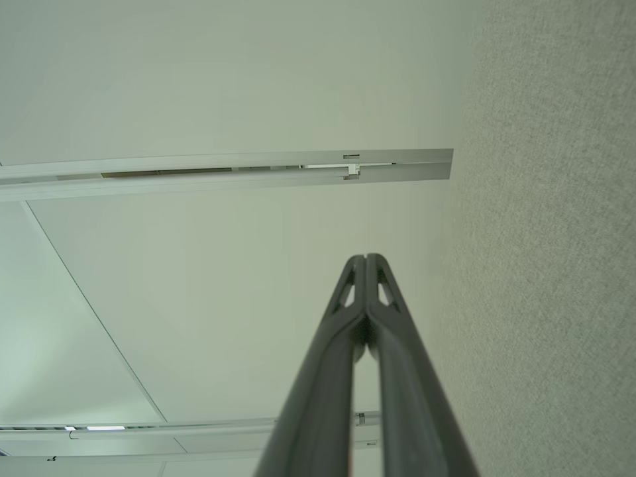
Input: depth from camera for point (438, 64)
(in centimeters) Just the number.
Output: 60.2
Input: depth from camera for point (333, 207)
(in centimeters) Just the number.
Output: 79.2
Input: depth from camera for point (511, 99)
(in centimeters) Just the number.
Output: 23.2
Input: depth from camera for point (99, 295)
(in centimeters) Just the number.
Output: 95.1
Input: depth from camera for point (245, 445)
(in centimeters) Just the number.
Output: 131.9
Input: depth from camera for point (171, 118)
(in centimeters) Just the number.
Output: 70.4
